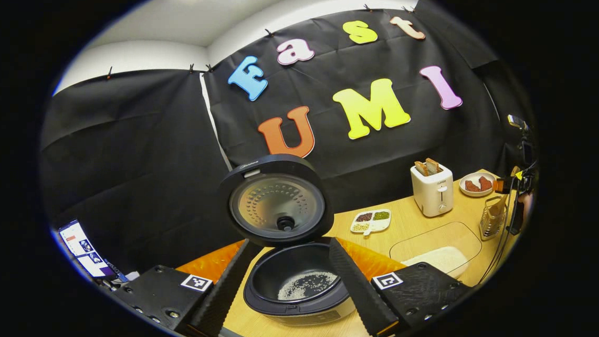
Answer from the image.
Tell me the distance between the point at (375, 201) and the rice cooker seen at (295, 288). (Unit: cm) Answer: 61.1 cm.
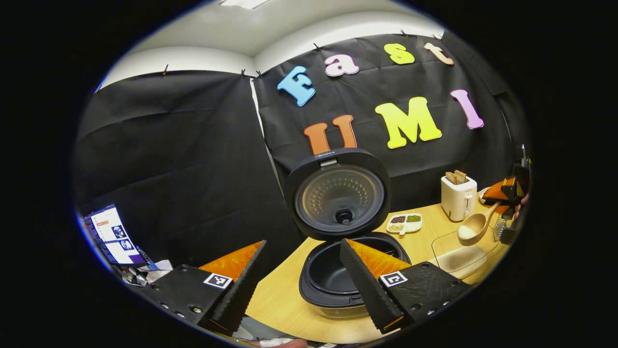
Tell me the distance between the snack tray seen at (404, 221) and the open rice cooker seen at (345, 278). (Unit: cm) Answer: 38.5 cm.
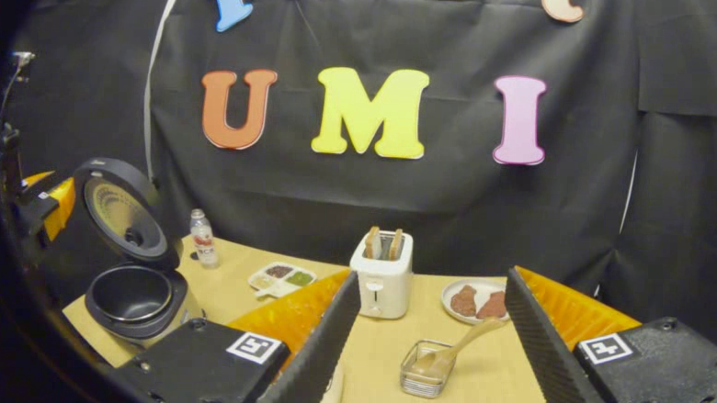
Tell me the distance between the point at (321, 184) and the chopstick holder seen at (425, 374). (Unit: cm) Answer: 71.9 cm.
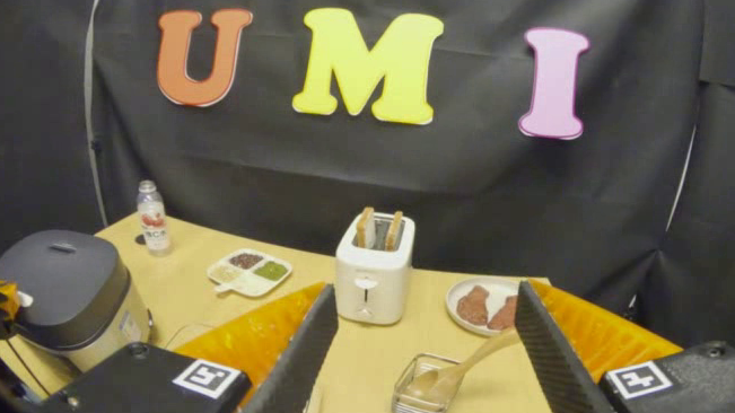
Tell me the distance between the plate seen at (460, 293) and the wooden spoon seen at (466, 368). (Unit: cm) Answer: 34.4 cm.
